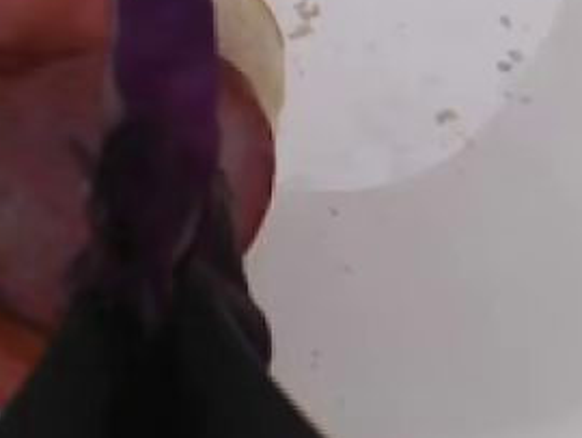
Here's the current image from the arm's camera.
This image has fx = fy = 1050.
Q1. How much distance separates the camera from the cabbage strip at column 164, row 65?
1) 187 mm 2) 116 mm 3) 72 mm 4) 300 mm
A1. 2)

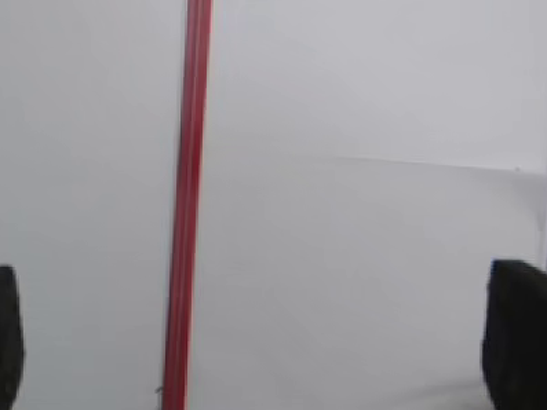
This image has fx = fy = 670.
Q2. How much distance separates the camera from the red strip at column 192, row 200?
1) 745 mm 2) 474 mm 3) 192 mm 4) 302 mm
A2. 4)

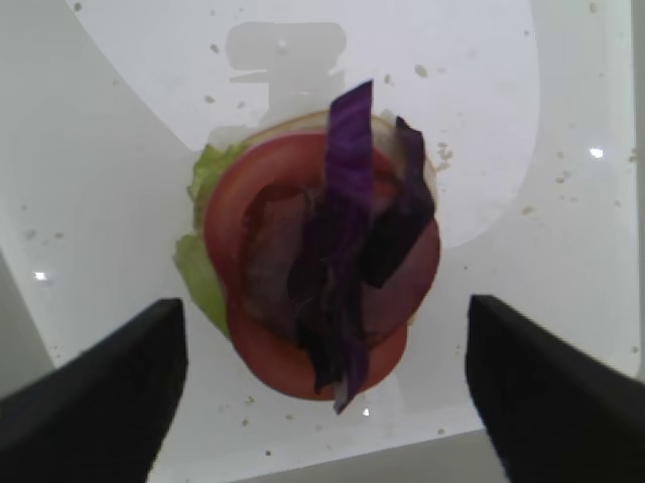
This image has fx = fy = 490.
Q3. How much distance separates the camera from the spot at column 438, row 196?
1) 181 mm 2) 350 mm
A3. 1)

